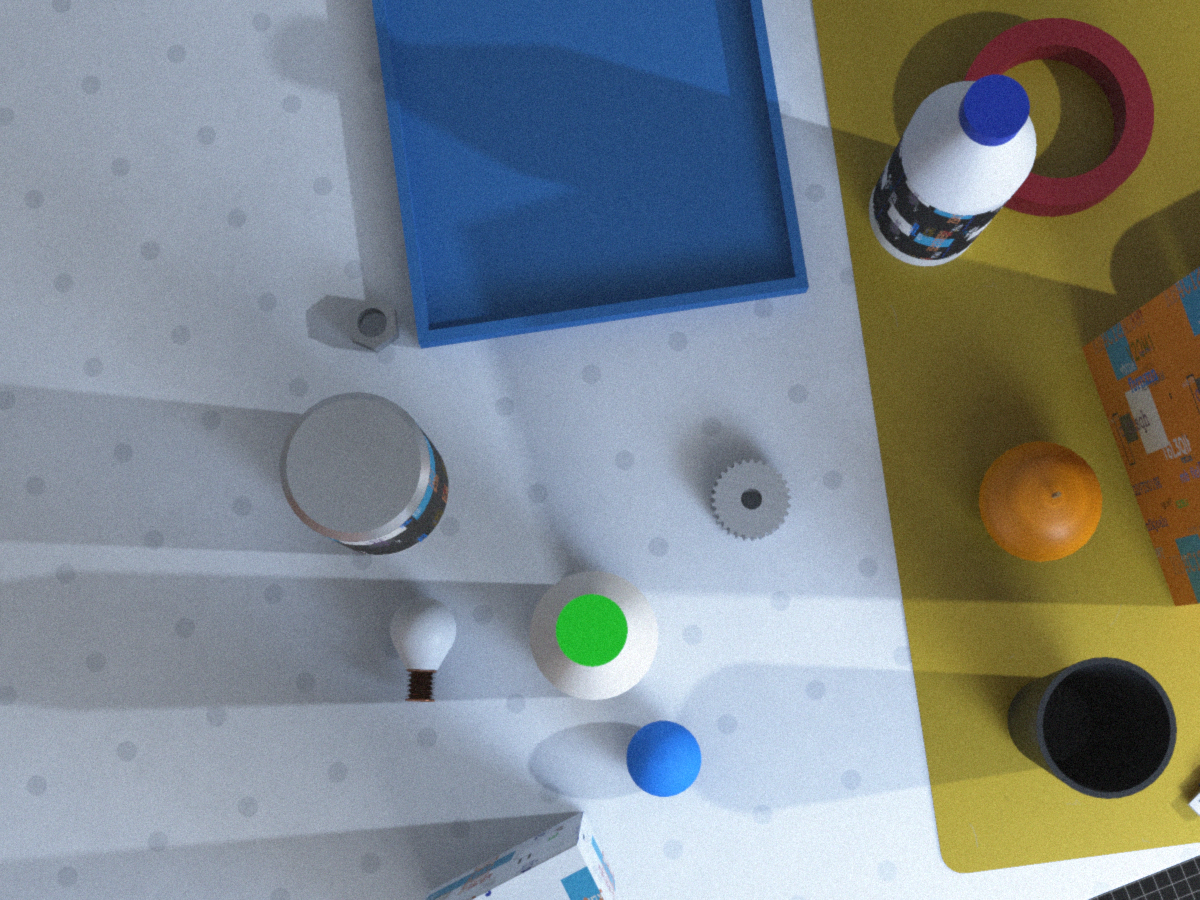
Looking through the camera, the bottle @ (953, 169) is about 845 mm away.
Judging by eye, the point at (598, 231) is 991 mm from the camera.
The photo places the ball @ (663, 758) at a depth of 918 mm.
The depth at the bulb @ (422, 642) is 933 mm.
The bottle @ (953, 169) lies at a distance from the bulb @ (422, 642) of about 362 mm.
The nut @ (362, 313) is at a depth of 978 mm.
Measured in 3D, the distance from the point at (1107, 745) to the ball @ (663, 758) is 231 mm.
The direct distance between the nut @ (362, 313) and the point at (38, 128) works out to 216 mm.
